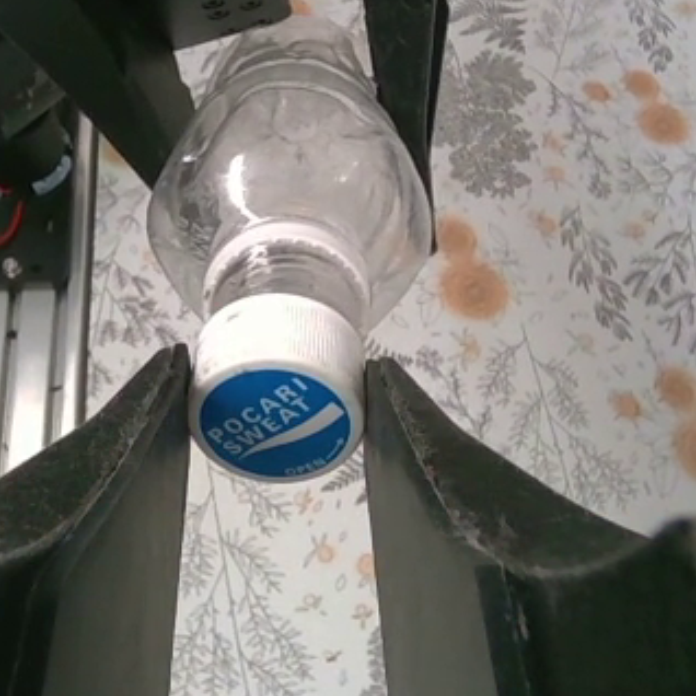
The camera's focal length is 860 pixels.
Which is closer to the camera if you compare the short bottle and the small cap?
the small cap
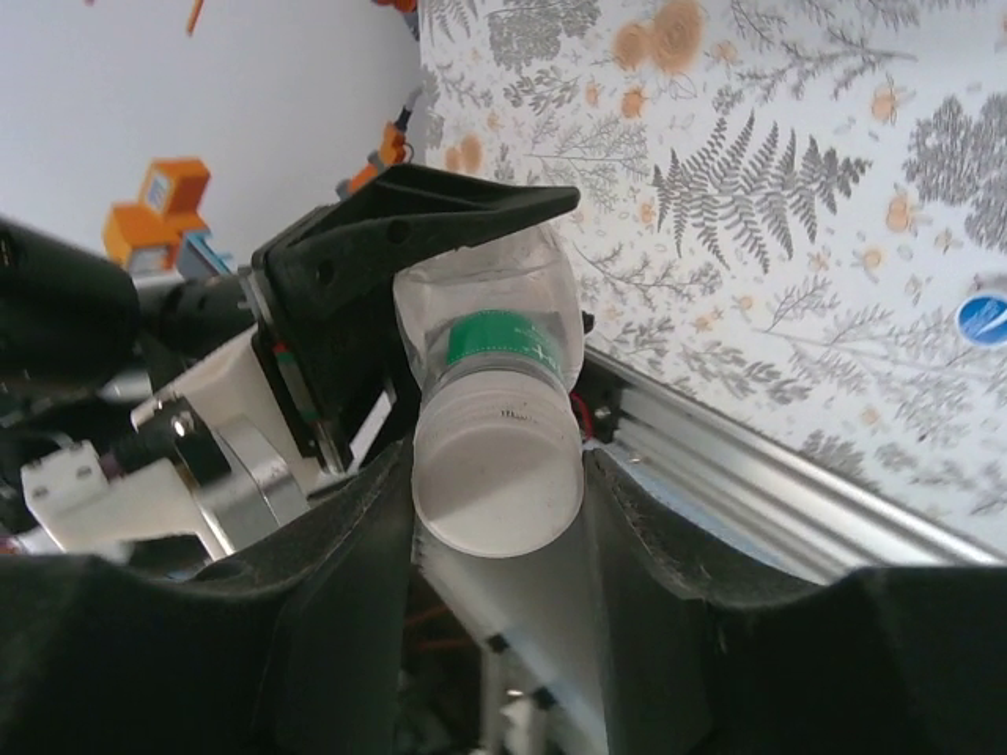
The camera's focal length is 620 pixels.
Which is closer to the camera if you compare the white cap and the labelled bottle?
the white cap
